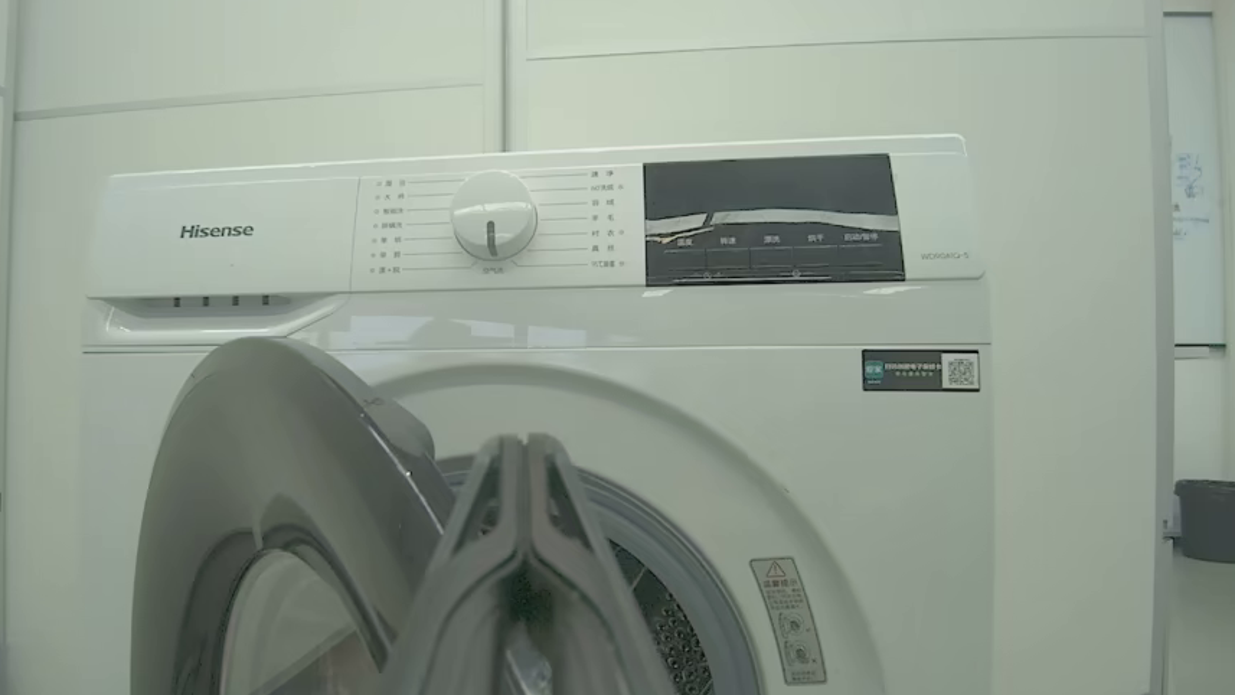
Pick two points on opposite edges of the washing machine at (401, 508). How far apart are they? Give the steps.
True size ≈ 56.1 cm
Edges: (81, 508), (992, 508)
Apparent size = 992 - 81 = 911 px
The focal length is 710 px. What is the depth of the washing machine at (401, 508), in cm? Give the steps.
Depth = focal length · true size / apparent size = 710 · 56.1 / 911 = 43.7 cm
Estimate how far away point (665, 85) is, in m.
1.047
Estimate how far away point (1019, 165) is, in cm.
99.6
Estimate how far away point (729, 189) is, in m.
0.439
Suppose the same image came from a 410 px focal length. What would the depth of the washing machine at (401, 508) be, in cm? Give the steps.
Depth = focal length · true size / apparent size = 410 · 56.1 / 911 = 25.2 cm
